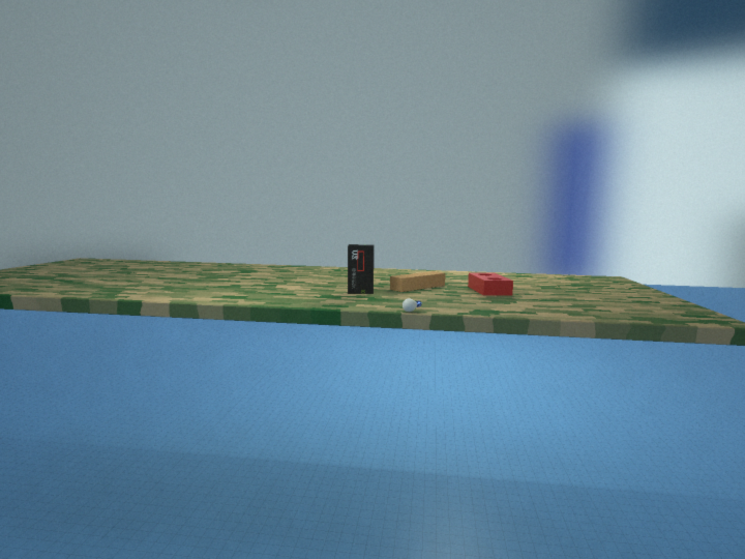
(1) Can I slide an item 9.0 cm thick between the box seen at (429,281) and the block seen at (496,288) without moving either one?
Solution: no
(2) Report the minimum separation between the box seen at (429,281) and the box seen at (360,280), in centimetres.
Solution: 5.2
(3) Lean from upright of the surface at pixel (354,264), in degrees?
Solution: 0
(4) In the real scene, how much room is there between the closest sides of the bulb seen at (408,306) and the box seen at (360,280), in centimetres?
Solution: 17.3
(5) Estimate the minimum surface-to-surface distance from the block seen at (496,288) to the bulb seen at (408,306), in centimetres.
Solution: 22.8
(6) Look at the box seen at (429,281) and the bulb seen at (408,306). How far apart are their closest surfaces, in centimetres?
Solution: 18.6
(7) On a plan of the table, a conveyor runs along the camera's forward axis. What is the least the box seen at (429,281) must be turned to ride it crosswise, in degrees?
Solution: 42
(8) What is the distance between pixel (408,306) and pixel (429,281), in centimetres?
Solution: 29.1
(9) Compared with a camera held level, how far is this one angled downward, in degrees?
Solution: 9
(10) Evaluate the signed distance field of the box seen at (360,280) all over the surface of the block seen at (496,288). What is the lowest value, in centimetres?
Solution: 24.3
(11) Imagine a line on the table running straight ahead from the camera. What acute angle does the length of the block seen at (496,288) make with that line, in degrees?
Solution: 5
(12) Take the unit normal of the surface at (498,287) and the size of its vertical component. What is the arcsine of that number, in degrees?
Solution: 0
